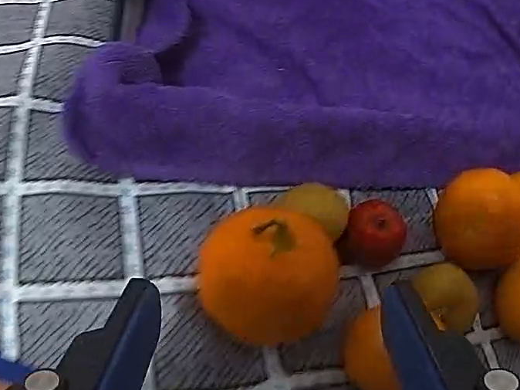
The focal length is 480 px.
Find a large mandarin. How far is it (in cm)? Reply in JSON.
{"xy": [267, 249], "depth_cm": 12.9}
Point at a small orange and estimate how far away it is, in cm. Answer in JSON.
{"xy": [365, 361], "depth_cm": 13.1}
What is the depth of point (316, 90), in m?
0.213
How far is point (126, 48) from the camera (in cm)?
15.8
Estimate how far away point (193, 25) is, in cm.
21.9
